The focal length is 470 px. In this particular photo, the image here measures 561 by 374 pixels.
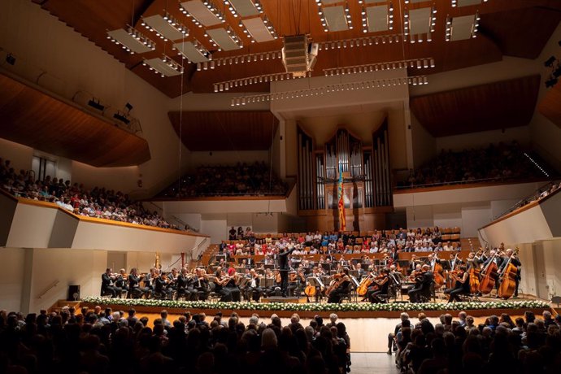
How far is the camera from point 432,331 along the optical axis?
6.21 metres

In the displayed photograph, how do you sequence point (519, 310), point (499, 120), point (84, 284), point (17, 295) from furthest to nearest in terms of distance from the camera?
point (499, 120)
point (84, 284)
point (17, 295)
point (519, 310)

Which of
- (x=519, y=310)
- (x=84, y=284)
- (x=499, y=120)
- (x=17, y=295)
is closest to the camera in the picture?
(x=519, y=310)

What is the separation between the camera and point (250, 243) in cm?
2136

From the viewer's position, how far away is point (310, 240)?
69.8 feet

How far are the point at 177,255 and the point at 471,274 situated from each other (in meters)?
13.5

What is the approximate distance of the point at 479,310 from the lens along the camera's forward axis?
418 inches

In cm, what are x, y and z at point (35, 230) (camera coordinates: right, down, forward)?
(-650, 115, 1245)

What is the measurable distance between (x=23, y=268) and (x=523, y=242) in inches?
589

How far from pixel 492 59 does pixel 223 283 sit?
15866 millimetres

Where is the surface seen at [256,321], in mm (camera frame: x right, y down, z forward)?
(-359, 2013, 7027)

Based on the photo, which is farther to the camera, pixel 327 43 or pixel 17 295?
pixel 327 43

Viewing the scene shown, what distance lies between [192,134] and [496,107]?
15809 mm

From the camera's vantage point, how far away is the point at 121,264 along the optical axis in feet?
60.5

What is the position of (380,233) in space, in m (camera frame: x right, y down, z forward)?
(4.57, 2.13, 21.38)

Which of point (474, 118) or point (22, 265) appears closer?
point (22, 265)

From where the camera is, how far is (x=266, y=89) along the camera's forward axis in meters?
24.8

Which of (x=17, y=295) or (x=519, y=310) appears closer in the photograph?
(x=519, y=310)

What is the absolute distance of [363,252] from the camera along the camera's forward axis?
19.1m

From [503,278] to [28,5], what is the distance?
55.0 feet

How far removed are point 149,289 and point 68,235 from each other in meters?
2.85

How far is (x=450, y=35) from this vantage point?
1581cm

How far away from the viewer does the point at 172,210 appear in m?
24.2
